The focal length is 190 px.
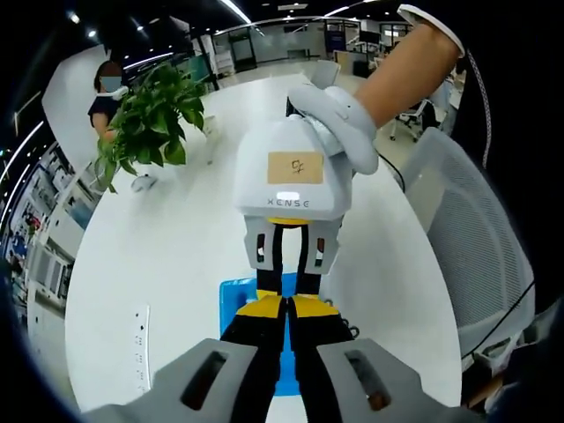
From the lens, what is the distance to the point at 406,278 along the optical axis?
0.252 meters

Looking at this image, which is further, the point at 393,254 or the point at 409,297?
the point at 393,254

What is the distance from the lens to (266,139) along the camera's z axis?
87 millimetres

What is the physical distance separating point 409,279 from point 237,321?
0.968 feet

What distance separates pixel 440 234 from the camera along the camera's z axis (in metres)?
0.292

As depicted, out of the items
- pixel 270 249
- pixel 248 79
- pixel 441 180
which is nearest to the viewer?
pixel 270 249

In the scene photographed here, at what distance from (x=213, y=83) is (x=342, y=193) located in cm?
181.3

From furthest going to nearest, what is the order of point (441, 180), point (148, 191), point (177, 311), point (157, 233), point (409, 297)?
point (148, 191)
point (157, 233)
point (441, 180)
point (177, 311)
point (409, 297)

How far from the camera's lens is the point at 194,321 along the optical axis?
0.832 ft

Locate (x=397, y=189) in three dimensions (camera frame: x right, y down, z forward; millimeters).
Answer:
(255, -54, 369)

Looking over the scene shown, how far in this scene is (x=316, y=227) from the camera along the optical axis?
15.3 centimetres

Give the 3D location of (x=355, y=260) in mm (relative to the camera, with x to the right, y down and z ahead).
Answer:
(116, 80, 290)

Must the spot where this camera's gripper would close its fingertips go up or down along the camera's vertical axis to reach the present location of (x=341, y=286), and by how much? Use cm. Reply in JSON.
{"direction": "down", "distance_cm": 5.8}

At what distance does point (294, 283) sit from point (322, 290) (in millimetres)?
52

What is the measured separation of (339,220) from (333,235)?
0.014 m

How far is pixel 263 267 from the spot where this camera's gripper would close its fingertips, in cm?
5.6

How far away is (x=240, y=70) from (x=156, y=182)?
6099 millimetres

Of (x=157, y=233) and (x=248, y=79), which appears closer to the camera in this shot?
(x=157, y=233)

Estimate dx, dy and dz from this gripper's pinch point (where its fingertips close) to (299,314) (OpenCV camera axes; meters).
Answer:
(0.003, -0.009, -0.034)

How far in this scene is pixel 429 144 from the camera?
292 mm

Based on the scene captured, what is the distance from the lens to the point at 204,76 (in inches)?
46.04

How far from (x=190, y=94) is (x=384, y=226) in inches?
21.75

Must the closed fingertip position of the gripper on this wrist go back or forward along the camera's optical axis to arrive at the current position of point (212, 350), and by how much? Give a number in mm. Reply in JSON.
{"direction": "back", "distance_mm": 65}

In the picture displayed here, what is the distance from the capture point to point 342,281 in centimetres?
27.2

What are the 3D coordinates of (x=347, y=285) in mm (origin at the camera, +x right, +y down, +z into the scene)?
(97, 116, 266)

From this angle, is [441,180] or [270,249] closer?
[270,249]

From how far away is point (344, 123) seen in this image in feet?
0.246
